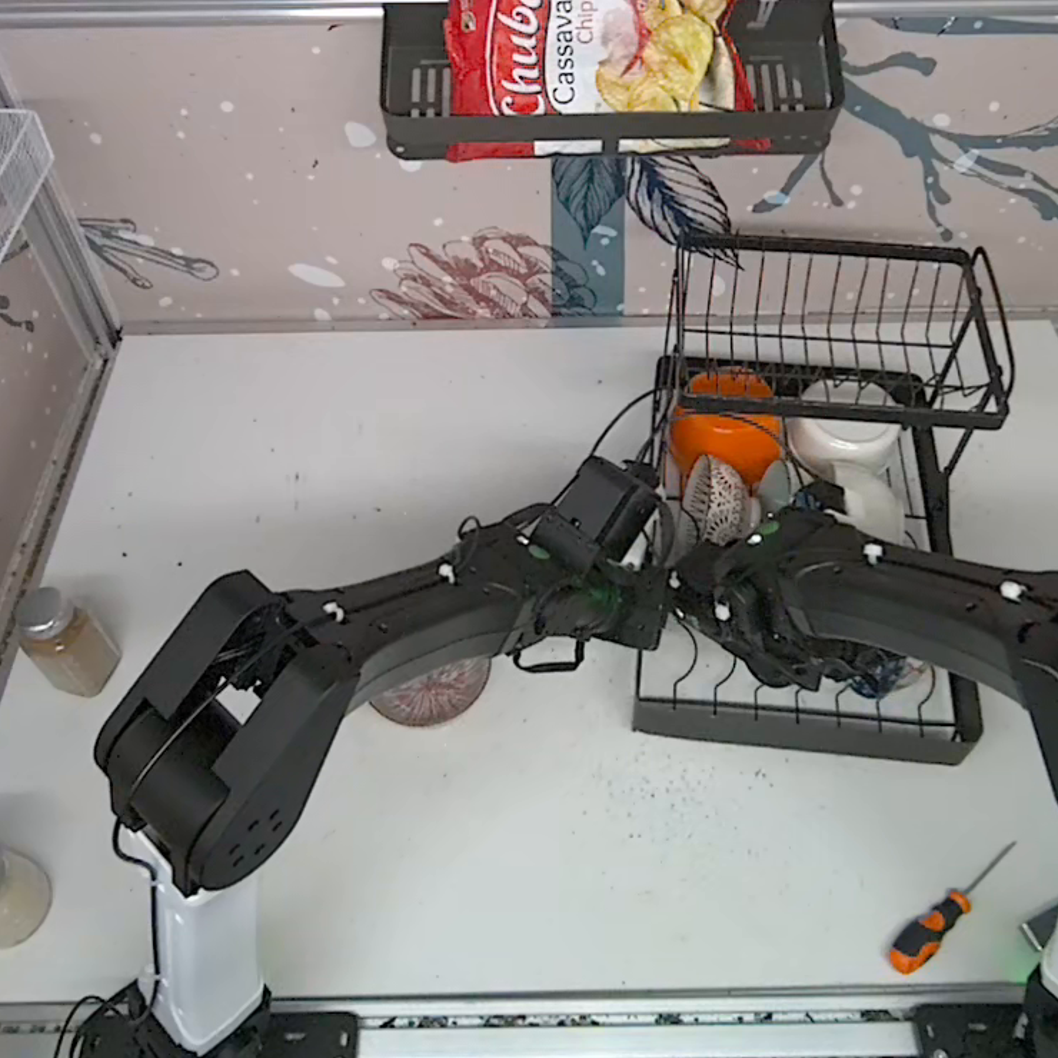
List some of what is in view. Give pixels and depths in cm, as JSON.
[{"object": "glass jar with amber contents", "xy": [63, 641], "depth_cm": 88.2}, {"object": "orange handled screwdriver", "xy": [921, 942], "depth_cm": 79.0}, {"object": "red cassava chips bag", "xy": [528, 27], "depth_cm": 88.2}]
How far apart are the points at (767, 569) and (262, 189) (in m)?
0.73
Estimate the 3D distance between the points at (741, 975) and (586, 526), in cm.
37.4
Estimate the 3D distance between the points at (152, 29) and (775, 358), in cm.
72.1
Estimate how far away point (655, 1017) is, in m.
0.78
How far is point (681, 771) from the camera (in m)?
0.89
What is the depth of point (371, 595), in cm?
57.5
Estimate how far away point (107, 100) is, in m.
1.05
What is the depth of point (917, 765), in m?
0.88
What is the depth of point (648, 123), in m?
0.90
